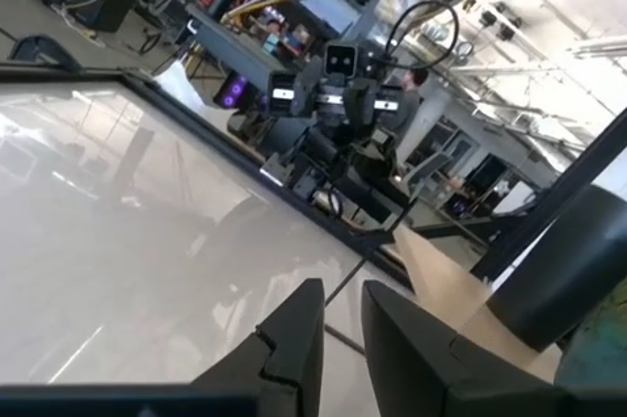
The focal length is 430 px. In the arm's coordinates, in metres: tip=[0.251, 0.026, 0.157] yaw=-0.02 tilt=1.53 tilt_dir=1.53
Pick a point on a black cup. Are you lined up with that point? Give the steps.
Black cup: pixel (576, 266)
Where the gripper would land if lowered vertically: below the picture
Error right in the picture ≈ 0.228 m
Error up in the picture ≈ 0.207 m
Picture right, in the arm's axes = (cos(yaw), sin(yaw)) = (cos(-0.02), sin(-0.02)) = (1.000, -0.020)
Picture up, in the arm's axes = (-sin(yaw), cos(yaw)) = (0.020, 1.000)
Move = error right × picture right + error up × picture up = 0.228 × (1.000, -0.020) + 0.207 × (0.020, 1.000) = (0.232, 0.202) m
Goal = tip + move = (0.251, 0.026) + (0.232, 0.202) = (0.483, 0.228) m
Distance to move = √(0.232² + 0.202²) = 0.308 m
Lined up (within 0.02 m)? 0.308 ≥ 0.02, so no
